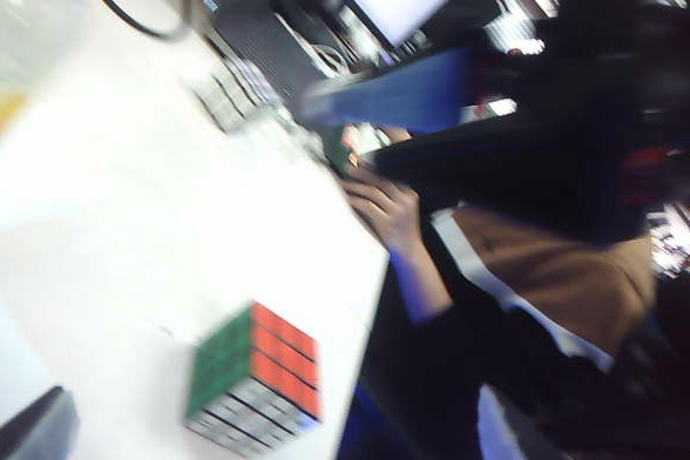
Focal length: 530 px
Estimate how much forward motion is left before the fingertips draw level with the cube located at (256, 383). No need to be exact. Approximately 13 cm
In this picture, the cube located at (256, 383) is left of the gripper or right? Left
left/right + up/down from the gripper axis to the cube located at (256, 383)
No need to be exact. Left 3 cm, down 16 cm
